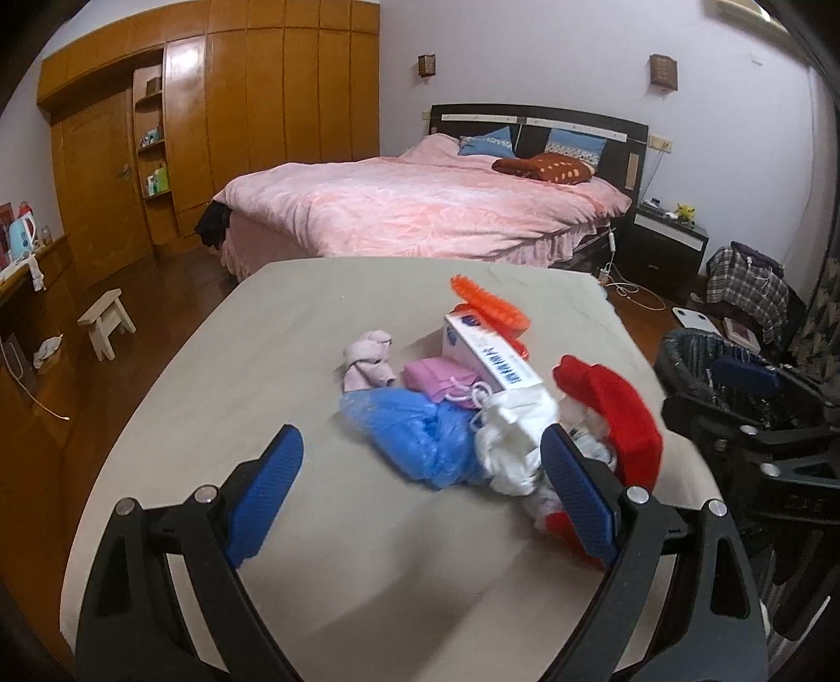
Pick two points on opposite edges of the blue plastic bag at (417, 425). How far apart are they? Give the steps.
True span ~ 5.7 cm
Endpoints: (402, 475), (427, 396)
Span in the image = sqrt((427 - 402)**2 + (475 - 396)**2) = 83 px
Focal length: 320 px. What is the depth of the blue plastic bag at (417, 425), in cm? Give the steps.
Depth = focal length * true span / span in the image = 320 * 5.7 / 83 = 22.0 cm
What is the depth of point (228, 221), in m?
1.304
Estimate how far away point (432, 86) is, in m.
2.370
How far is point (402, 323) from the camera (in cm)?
36.3
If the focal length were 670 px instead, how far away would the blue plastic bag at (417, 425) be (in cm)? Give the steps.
Depth = focal length * true span / span in the image = 670 * 5.7 / 83 = 46.0 cm
